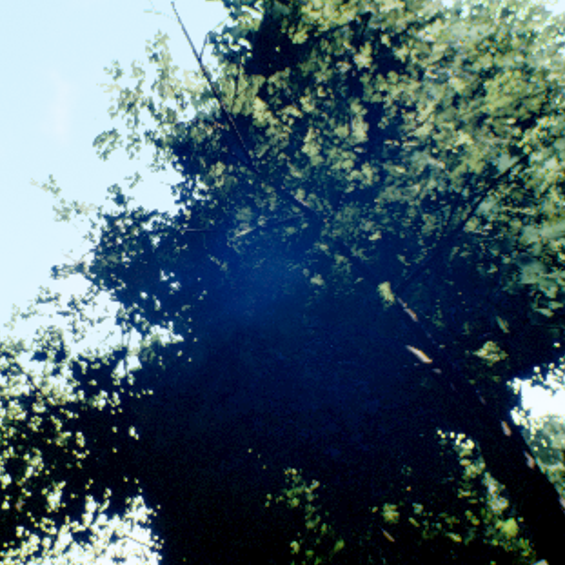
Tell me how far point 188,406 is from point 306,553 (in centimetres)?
3886

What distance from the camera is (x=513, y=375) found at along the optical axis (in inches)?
1395

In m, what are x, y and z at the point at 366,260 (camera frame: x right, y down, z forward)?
(2.25, -0.68, 17.50)

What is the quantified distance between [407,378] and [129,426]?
976cm

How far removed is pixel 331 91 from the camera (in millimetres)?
14535

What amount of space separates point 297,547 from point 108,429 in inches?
1541

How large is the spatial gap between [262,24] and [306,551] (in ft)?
149

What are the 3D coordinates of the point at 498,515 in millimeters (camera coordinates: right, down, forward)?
(22913, 25438, 69879)

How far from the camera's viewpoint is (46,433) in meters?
20.0

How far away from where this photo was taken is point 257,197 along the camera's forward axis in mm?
17230

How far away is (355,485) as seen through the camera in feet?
127

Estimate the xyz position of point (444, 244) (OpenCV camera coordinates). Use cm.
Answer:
(378, -97, 1507)

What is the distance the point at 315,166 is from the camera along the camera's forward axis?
15393 millimetres

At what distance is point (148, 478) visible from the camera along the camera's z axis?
21153 millimetres

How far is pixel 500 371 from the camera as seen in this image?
19245mm

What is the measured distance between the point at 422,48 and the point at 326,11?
3346 millimetres

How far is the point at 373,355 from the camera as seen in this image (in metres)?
21.4
